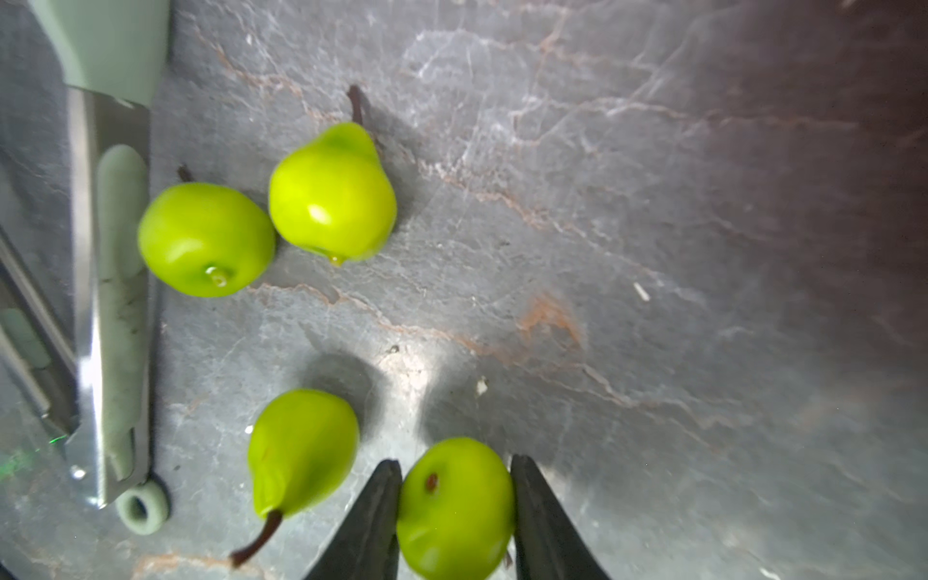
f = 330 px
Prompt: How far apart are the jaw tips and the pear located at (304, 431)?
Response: approximately 45 mm

